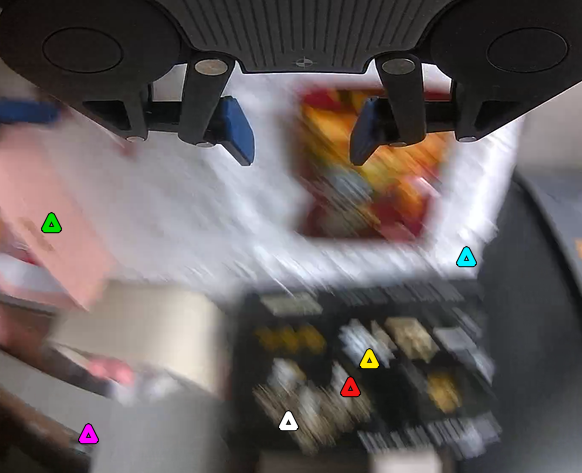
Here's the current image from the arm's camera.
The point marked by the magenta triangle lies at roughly 85cm from the camera.
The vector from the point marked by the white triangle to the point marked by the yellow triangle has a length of 9cm.
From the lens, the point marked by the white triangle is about 24cm away.
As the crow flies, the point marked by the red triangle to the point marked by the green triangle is 30cm.
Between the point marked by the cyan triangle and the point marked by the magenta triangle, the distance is 133cm.
